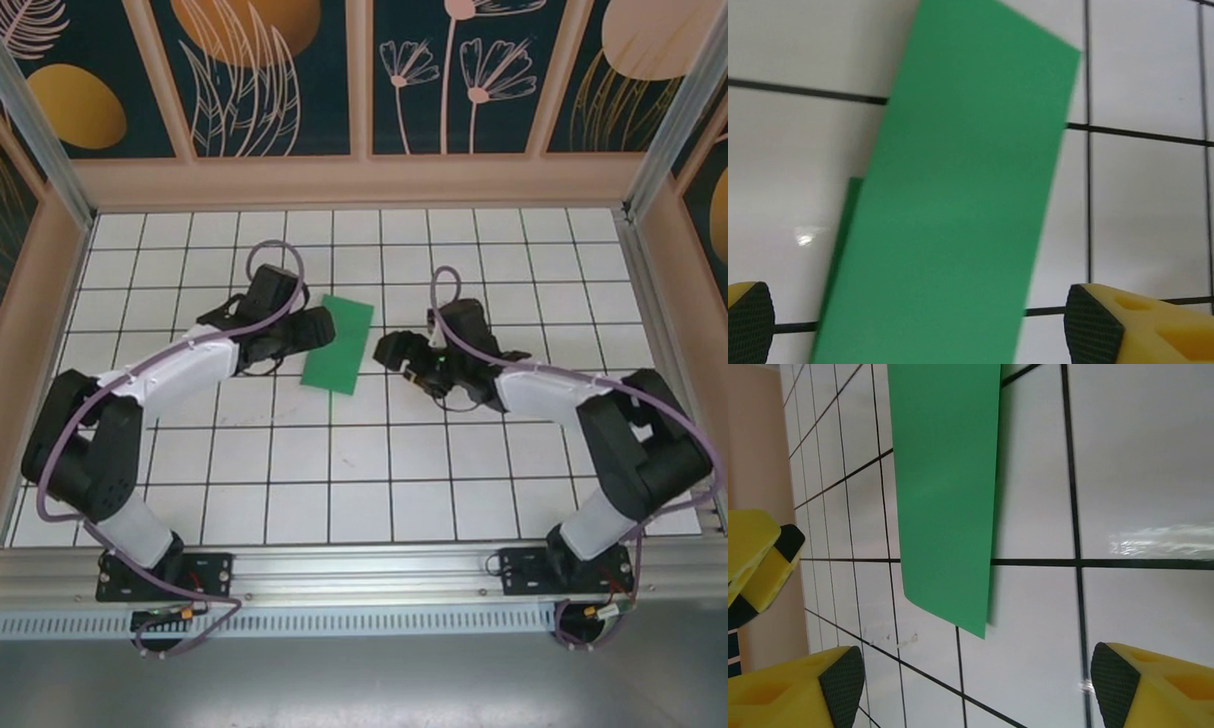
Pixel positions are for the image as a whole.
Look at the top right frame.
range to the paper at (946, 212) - 20cm
